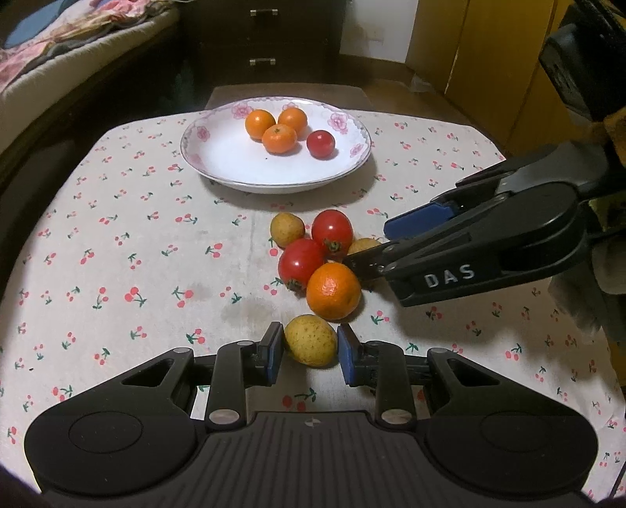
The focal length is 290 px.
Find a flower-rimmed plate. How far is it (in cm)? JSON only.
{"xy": [216, 145], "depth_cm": 27.5}
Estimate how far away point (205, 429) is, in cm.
5.7
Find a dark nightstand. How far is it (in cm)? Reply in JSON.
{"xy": [238, 41], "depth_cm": 77.0}
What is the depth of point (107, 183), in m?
0.245
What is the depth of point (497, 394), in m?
0.061
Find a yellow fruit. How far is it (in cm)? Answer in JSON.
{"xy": [309, 337], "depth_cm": 13.9}
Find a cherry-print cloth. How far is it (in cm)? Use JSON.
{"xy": [146, 258], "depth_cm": 19.6}
